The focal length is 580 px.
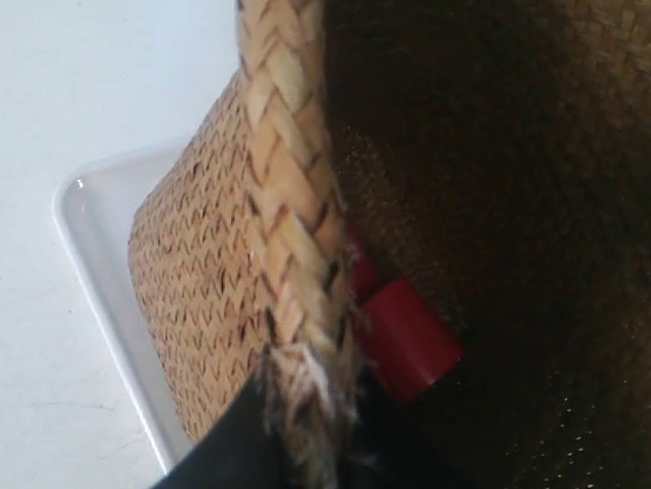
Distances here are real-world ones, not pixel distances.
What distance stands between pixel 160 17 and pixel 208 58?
4.7 centimetres

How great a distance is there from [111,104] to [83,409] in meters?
0.20

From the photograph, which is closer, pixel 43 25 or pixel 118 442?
pixel 118 442

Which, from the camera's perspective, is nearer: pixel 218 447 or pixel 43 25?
pixel 218 447

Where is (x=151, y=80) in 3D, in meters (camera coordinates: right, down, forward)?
(-0.127, -0.119, 0.418)

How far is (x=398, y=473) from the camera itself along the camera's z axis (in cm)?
7.3

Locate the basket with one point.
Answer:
(282, 183)

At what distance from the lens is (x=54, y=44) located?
405mm

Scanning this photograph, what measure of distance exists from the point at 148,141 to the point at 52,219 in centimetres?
8.4

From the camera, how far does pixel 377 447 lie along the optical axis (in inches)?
3.10

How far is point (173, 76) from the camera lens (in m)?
0.43

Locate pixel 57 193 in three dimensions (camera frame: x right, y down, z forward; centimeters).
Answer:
(-16.5, -3.2, 35.3)

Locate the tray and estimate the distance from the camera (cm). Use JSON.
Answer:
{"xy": [104, 291], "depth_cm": 33.4}

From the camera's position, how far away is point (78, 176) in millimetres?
360

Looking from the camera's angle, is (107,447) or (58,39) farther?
(58,39)

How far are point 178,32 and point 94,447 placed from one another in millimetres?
302

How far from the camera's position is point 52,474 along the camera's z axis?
1.002 ft

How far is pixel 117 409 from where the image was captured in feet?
1.07

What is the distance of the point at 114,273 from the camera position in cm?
34.1
